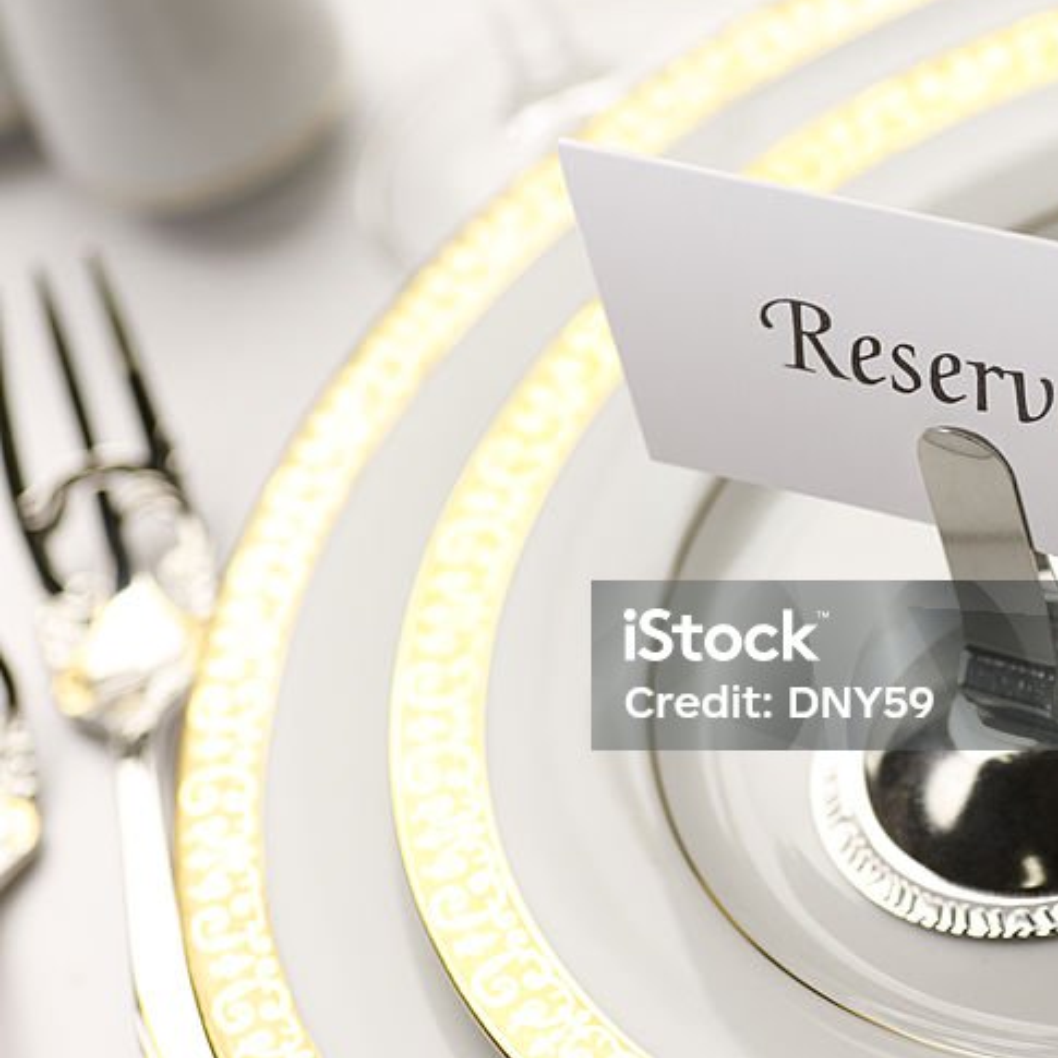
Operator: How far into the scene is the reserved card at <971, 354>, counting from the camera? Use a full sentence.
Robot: Along the camera's viewing axis, the reserved card at <971, 354> is 44.7 cm out.
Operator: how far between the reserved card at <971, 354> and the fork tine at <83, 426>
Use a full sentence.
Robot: The distance separating the reserved card at <971, 354> and the fork tine at <83, 426> is roughly 17.2 cm.
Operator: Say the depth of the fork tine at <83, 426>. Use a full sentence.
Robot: The fork tine at <83, 426> has a depth from the camera of 57.3 cm.
